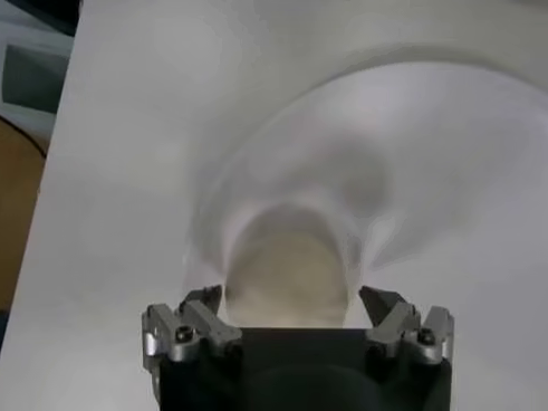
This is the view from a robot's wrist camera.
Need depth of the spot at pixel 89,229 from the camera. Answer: 26.1 cm
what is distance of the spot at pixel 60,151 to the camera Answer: 26.4 cm
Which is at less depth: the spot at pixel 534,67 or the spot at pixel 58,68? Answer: the spot at pixel 534,67
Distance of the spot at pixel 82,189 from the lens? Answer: 26.2 cm
